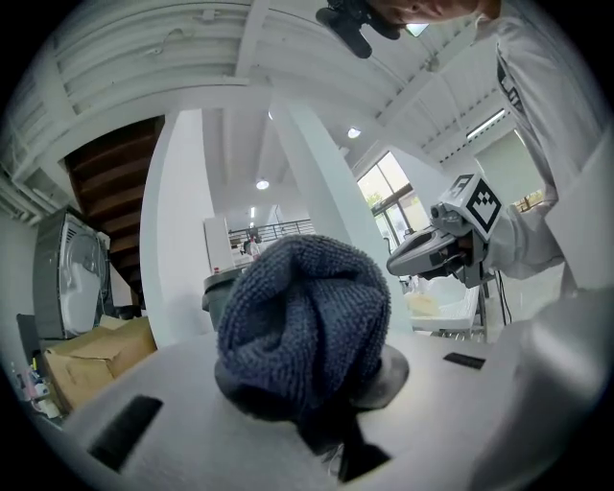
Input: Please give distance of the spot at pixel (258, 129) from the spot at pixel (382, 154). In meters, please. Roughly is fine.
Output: 4.64 m
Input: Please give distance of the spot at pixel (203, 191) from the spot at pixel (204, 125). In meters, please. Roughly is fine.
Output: 2.83 m
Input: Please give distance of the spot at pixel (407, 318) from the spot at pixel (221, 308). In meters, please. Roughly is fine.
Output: 0.85 m
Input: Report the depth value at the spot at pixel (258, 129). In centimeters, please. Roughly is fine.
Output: 346 cm
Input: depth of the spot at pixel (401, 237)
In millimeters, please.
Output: 5220 mm
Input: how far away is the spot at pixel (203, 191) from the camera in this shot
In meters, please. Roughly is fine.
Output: 1.89 m
